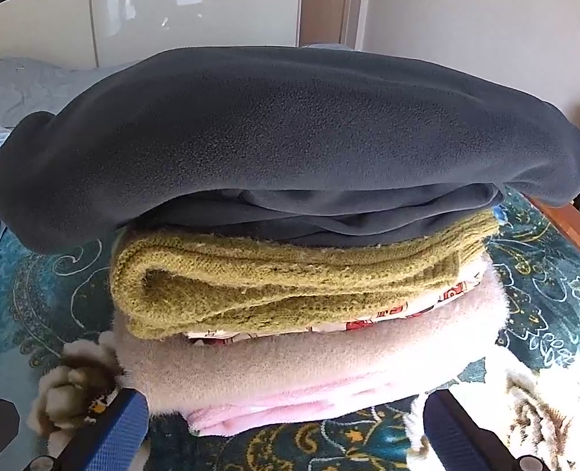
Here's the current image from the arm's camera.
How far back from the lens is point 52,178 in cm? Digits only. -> 13.5
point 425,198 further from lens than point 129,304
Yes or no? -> Yes
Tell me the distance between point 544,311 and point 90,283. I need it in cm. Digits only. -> 58.4
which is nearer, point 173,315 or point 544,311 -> point 173,315
